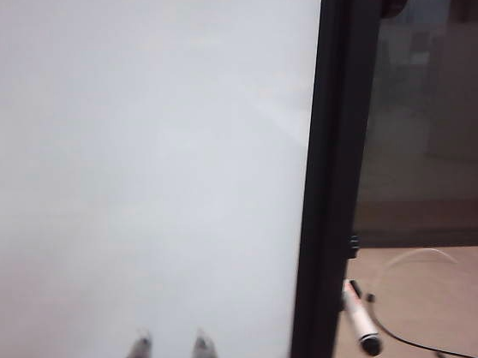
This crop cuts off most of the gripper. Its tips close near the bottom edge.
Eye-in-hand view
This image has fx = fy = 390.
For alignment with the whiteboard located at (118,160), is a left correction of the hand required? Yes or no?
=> yes
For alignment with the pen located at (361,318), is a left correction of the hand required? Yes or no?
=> no
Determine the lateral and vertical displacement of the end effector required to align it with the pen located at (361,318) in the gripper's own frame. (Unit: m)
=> right: 0.126m, down: 0.164m
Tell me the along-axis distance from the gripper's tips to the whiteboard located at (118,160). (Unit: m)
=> 0.207m
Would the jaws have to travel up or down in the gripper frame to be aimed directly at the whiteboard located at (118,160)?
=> down
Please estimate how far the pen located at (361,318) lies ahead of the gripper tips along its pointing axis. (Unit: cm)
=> 15.2cm
